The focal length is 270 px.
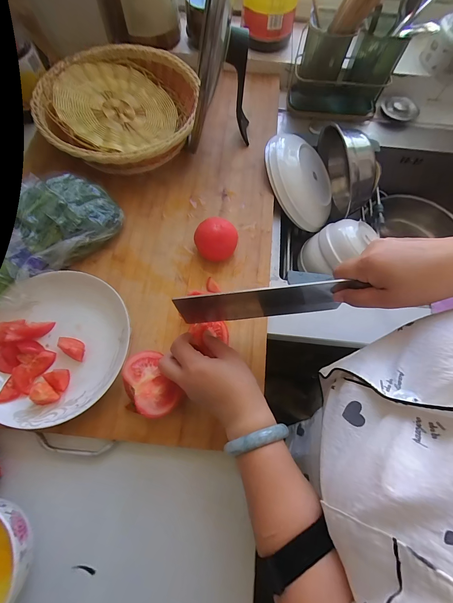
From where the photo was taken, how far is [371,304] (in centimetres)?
27.7

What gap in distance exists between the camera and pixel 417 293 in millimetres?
250

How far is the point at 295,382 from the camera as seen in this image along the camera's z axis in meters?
1.16

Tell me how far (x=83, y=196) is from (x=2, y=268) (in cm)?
15.5

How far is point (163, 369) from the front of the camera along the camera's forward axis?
32.1 centimetres

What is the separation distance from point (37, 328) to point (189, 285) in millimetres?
220

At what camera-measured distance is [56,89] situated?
47.1cm

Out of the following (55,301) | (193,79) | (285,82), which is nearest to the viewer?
(55,301)

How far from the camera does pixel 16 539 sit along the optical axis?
0.28 metres

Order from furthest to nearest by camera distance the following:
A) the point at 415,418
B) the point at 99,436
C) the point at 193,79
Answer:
the point at 193,79 → the point at 99,436 → the point at 415,418

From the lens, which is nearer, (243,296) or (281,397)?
(243,296)

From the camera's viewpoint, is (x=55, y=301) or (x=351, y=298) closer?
(x=351, y=298)

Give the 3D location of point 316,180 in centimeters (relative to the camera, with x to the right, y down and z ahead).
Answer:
(17.8, -23.9, 53.2)

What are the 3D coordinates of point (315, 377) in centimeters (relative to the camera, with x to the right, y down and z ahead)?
(37.9, 32.4, 114.7)

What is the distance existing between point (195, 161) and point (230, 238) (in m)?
0.21

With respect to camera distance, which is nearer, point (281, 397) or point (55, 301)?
point (55, 301)

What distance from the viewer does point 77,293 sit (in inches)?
15.50

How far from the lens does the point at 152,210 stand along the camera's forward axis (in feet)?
1.56

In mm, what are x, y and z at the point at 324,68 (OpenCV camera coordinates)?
(206, -491, 570)

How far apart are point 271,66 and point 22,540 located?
2.918 ft

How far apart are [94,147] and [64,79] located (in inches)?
6.51

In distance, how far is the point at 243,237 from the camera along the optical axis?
464 millimetres

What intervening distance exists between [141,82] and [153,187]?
0.779ft
